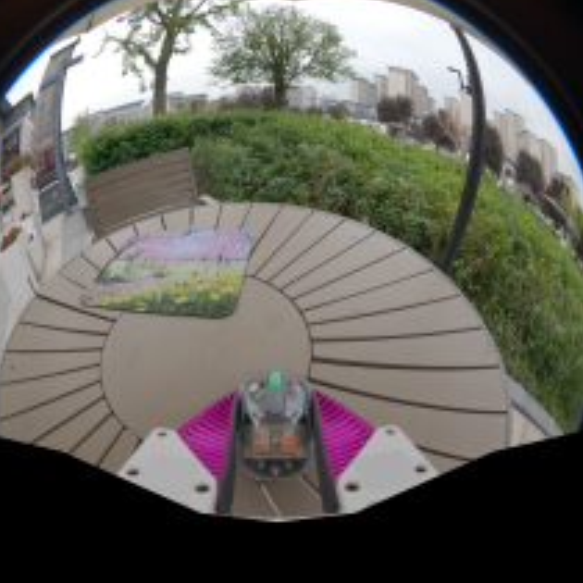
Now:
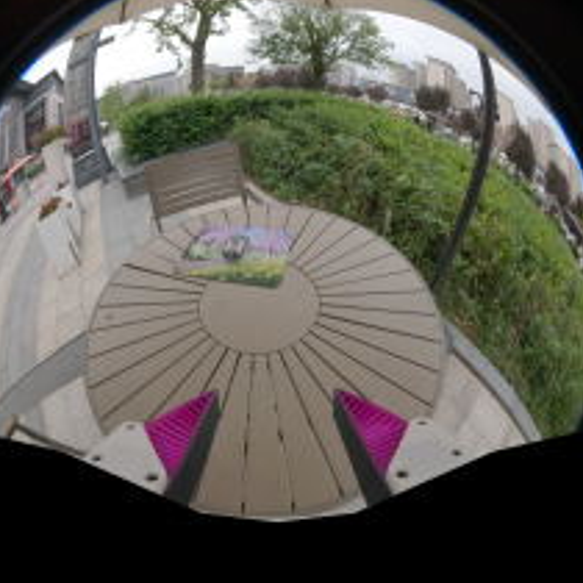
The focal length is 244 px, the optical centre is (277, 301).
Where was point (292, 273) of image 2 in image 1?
[256, 289]
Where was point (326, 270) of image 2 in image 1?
[311, 280]
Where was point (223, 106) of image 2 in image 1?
[183, 128]
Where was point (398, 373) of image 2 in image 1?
[459, 437]
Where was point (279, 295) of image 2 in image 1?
[232, 329]
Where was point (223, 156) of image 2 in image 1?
[172, 164]
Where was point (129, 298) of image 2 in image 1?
[31, 342]
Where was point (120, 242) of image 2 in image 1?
hidden
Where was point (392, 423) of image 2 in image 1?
on the gripper
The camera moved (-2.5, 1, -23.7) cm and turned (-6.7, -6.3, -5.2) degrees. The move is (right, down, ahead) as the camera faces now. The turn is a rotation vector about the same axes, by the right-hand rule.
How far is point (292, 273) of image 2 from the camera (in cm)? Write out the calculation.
Match in image 1: (256, 289)
Lens distortion: small
Corrected for the turn = (256, 289) rotated by (6.7, 6.3, 5.2) degrees = (285, 260)
Shift in y = 260 - 273 = -13 px
Pixels from centre = 260 - 301 = -41 px
Depth = (focal length × move down - pixels from centre × move ahead) / shift = (244 × 1 - (-41) × (-23.7)) / (-13) = (244 - 971.7) / (-13) = -727.7 / (-13) = 56.0 cm
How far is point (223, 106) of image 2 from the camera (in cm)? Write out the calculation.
Match in image 1: (183, 128)
Lens distortion: too large to triangulate
Estimated depth ≈ 264.7 cm
